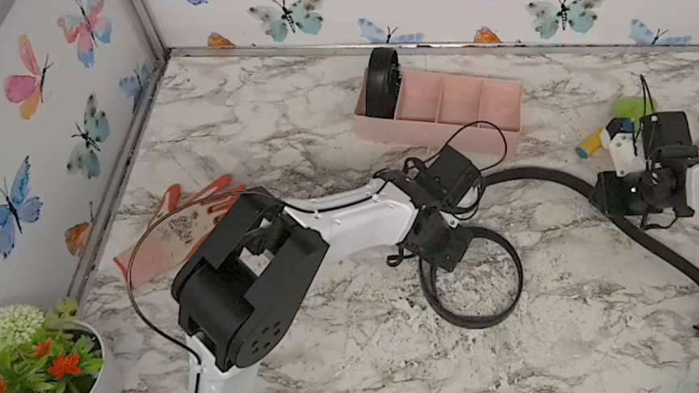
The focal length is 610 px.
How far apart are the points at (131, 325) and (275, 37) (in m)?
0.603
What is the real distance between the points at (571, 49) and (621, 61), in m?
0.106
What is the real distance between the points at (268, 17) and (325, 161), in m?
0.343
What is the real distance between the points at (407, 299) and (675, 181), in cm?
41.7
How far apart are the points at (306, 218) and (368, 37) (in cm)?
75.2
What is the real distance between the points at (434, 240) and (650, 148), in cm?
31.8
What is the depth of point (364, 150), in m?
1.080
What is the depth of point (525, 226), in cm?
99.0
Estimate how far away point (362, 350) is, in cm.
86.2
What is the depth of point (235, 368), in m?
0.503
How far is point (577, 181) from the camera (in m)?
1.025
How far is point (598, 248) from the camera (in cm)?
96.5
